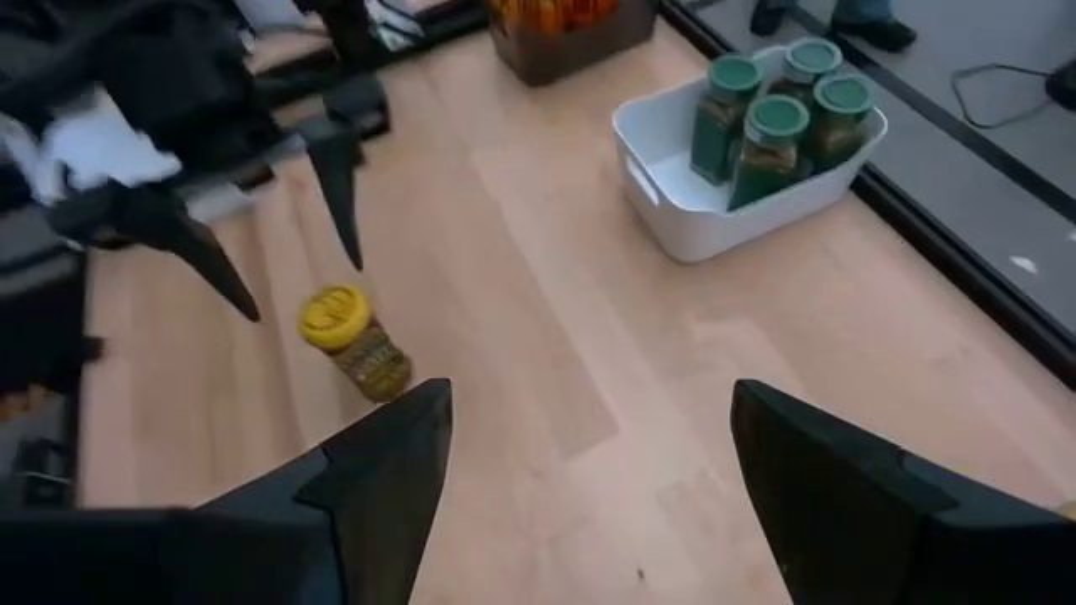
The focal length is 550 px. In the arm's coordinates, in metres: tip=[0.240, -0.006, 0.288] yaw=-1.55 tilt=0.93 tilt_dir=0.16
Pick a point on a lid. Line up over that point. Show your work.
Lid: pixel (843, 94)
Going straight down, the gripper lands at: (636, 568)
Error right in the picture: about 0.189 m
Error up in the picture: about 0.313 m
Picture right, in the arm's axes = (cos(yaw), sin(yaw)) = (cos(-1.55), sin(-1.55)) = (0.021, -1.000)
Picture up, in the arm's axes = (-sin(yaw), cos(yaw)) = (1.000, 0.021)
Move = error right * picture right + error up * picture up = 0.189 * (0.021, -1.000) + 0.313 * (1.000, 0.021) = (0.317, -0.182) m
New position = tip + move = (0.240, -0.006) + (0.317, -0.182) = (0.557, -0.188) m
Length of the move = sqrt(0.317^2 + (-0.182)^2) = 0.366 m
Lined up to begin with (within 0.02 m)? 0.366 >= 0.02, so no
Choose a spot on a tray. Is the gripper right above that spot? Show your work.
Tray: pixel (651, 185)
Going straight down, the gripper lands at: (636, 568)
Error right in the picture: about 0.040 m
Error up in the picture: about 0.277 m
Picture right, in the arm's axes = (cos(yaw), sin(yaw)) = (cos(-1.55), sin(-1.55)) = (0.021, -1.000)
Picture up, in the arm's axes = (-sin(yaw), cos(yaw)) = (1.000, 0.021)
Move = error right * picture right + error up * picture up = 0.040 * (0.021, -1.000) + 0.277 * (1.000, 0.021) = (0.278, -0.034) m
New position = tip + move = (0.240, -0.006) + (0.278, -0.034) = (0.518, -0.040) m
Length of the move = sqrt(0.278^2 + (-0.034)^2) = 0.280 m
Lined up (within 0.02 m)? 0.280 >= 0.02, so no
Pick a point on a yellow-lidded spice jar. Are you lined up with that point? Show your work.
Yellow-lidded spice jar: pixel (342, 328)
Going straight down, the gripper lands at: (636, 568)
Error right in the picture: about -0.178 m
Error up in the picture: about 0.136 m
Picture right, in the arm's axes = (cos(yaw), sin(yaw)) = (cos(-1.55), sin(-1.55)) = (0.021, -1.000)
Picture up, in the arm's axes = (-sin(yaw), cos(yaw)) = (1.000, 0.021)
Move = error right * picture right + error up * picture up = -0.178 * (0.021, -1.000) + 0.136 * (1.000, 0.021) = (0.132, 0.181) m
New position = tip + move = (0.240, -0.006) + (0.132, 0.181) = (0.372, 0.175) m
Length of the move = sqrt(0.132^2 + 0.181^2) = 0.224 m
Lined up (within 0.02 m)? 0.224 >= 0.02, so no
